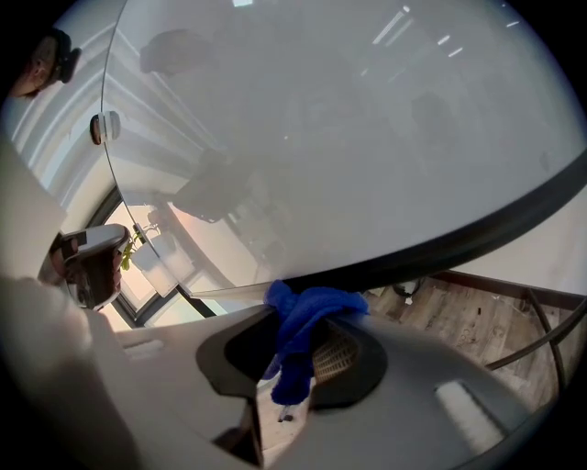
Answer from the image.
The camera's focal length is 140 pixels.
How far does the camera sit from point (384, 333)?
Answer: About 6.0 cm from the camera.
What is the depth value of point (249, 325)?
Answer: Maybe 6.9 cm.
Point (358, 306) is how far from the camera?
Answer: Point (358, 306) sits about 9.1 cm away.
